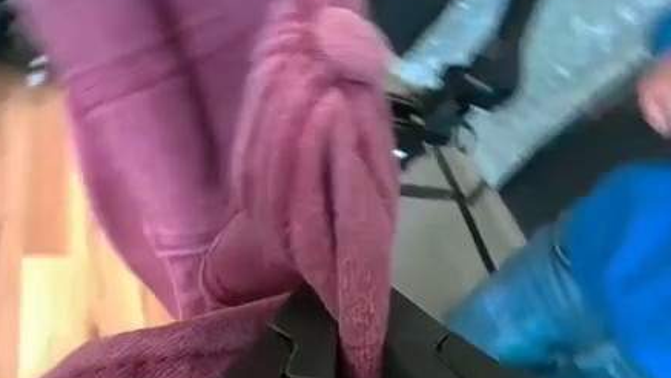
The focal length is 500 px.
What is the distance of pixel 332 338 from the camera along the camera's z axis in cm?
7.1

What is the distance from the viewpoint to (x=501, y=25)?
729 millimetres

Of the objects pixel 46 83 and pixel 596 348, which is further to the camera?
pixel 596 348

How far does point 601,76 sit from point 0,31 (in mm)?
2124

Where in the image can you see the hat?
(272, 126)

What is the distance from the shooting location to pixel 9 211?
0.386m

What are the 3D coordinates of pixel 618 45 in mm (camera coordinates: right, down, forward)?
(1084, -551, 1988)

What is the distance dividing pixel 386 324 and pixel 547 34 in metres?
2.381

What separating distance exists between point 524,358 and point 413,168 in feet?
4.915

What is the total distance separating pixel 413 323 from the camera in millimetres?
78

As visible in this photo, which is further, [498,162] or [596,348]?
[498,162]

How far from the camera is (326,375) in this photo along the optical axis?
0.060 metres

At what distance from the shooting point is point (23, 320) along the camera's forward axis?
1.141ft

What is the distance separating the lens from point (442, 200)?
7.518ft

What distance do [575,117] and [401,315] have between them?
2.306 meters

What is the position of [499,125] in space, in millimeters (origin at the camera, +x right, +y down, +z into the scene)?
(766, -297, 2393)

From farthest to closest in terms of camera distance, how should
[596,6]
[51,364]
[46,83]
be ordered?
1. [596,6]
2. [46,83]
3. [51,364]

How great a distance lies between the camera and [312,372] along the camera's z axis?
0.200ft
